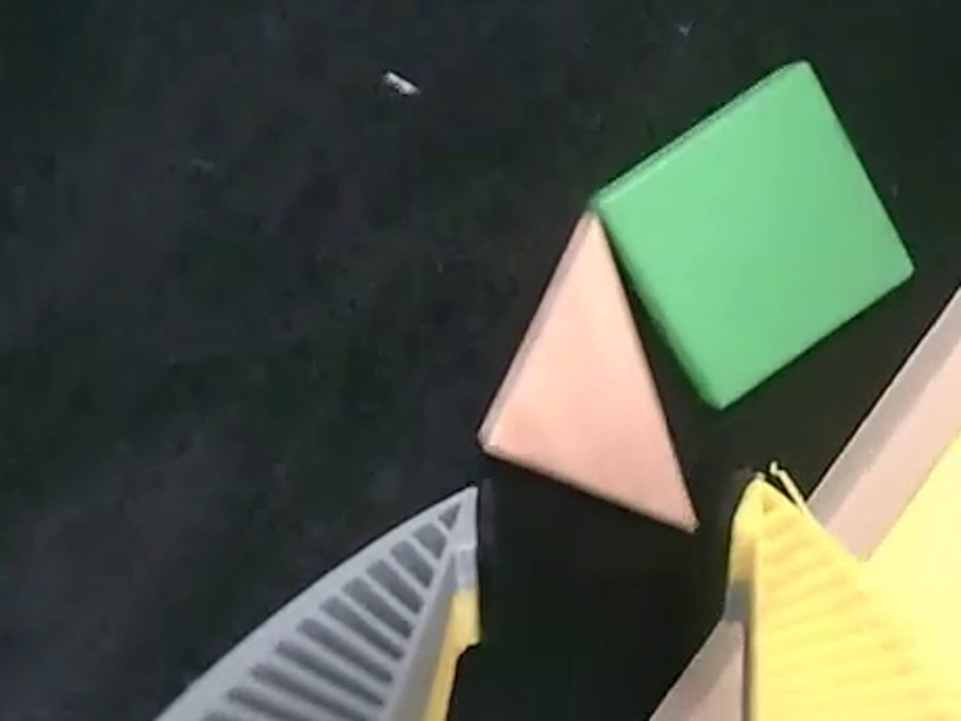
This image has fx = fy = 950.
Input: is the green square at pixel column 755, row 239 thinner than 70mm across
Yes or no?
Output: Yes
Input: For the log: distance between the green square at pixel column 755, row 239 and the tan triangle at pixel column 577, row 412? Use a full sentence.
Output: The segment joining the green square at pixel column 755, row 239 and the tan triangle at pixel column 577, row 412 has a length of 36mm.
